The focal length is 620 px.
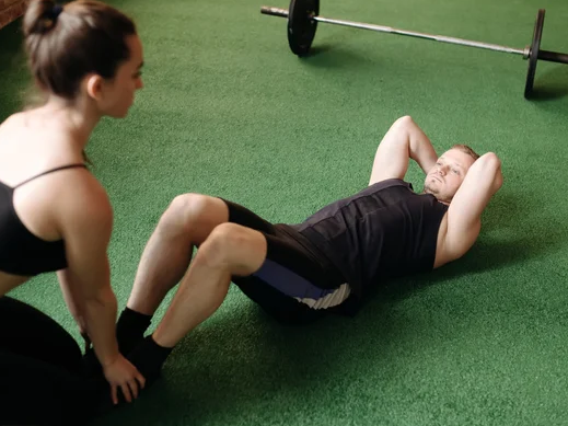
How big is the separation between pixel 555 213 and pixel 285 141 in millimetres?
999

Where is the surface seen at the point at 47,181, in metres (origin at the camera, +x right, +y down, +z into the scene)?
(-0.37, -0.05, 0.97)

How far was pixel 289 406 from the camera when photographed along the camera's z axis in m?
1.38

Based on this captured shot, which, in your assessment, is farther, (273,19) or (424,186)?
(273,19)

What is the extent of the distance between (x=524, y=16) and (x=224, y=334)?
117 inches

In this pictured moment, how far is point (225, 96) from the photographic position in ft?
8.89

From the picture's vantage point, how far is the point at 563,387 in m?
1.45

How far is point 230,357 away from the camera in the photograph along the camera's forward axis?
1.50 m

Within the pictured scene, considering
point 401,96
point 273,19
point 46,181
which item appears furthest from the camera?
point 273,19

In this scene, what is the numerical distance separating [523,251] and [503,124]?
0.86 metres

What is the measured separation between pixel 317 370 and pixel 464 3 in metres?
3.06

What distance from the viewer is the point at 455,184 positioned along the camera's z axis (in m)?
1.79

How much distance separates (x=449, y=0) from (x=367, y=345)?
2971mm

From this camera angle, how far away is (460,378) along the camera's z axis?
1460mm

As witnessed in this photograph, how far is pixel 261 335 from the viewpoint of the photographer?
156 cm

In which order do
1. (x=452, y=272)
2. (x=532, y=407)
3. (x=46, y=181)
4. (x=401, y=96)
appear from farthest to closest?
(x=401, y=96), (x=452, y=272), (x=532, y=407), (x=46, y=181)

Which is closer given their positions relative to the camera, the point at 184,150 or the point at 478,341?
the point at 478,341

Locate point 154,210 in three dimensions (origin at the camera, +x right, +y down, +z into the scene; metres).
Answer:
(-0.41, -0.01, 1.98)

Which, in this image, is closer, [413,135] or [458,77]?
[413,135]

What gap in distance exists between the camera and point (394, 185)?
178 centimetres

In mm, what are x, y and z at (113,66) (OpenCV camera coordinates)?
(-284, -244, 1033)

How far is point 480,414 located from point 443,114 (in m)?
1.55

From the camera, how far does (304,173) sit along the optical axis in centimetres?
221
